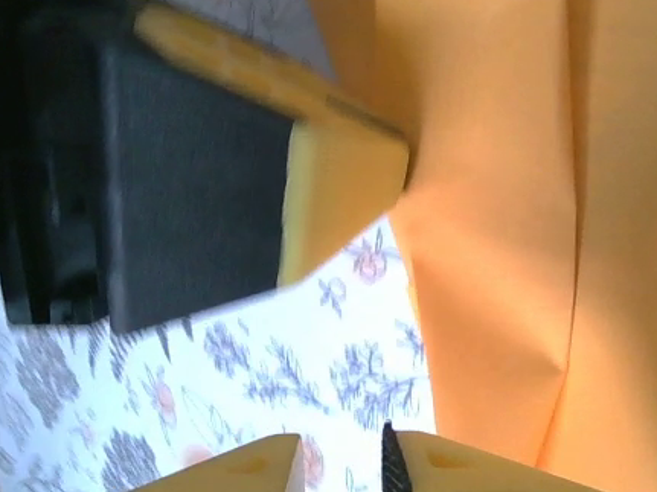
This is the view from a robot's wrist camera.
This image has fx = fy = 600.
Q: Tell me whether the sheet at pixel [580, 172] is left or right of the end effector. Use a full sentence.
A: Relative to the end effector, the sheet at pixel [580, 172] falls on the right.
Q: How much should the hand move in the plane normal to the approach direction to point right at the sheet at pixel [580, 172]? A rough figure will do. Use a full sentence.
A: The alignment correction needed for the sheet at pixel [580, 172] in the gripper frame is 0.05 m right and 0.03 m up.
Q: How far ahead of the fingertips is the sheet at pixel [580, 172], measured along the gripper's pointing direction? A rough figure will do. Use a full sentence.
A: The forward distance from the fingertips along the gripper's axis to the sheet at pixel [580, 172] is 0.04 m.
